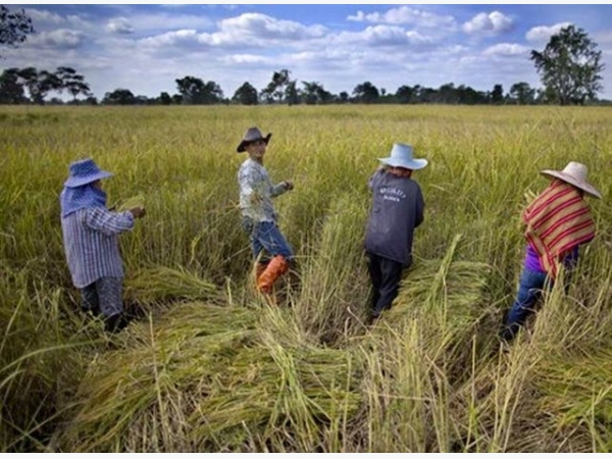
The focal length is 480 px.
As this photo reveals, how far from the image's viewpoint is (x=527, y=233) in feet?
9.02

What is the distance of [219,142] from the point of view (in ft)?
25.4

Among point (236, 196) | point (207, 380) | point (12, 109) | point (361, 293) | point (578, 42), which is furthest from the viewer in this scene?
point (578, 42)

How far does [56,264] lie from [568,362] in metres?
3.23

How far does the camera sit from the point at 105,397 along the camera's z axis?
2.07 metres

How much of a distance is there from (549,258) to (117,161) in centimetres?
402

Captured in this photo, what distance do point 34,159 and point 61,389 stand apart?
12.3ft

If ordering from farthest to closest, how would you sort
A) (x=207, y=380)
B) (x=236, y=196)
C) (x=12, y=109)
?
1. (x=12, y=109)
2. (x=236, y=196)
3. (x=207, y=380)

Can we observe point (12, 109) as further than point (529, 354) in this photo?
Yes

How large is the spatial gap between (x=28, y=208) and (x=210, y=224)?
137cm

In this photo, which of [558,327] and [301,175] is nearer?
[558,327]

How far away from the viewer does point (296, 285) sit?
352cm

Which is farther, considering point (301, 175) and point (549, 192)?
point (301, 175)

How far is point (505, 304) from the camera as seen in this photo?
3066mm

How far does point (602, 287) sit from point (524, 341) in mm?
546

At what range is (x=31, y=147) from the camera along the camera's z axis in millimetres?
6633

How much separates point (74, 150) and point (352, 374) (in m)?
4.95

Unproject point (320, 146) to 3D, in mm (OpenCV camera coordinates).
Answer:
(180, -1010, 5844)

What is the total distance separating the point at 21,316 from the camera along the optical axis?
6.74 feet

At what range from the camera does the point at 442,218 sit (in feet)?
12.1

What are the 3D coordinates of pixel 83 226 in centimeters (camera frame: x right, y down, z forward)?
(-126, -1, 272)

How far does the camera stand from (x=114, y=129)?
11367mm

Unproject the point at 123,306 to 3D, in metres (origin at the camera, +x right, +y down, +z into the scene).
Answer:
(-1.22, 0.51, 3.21)
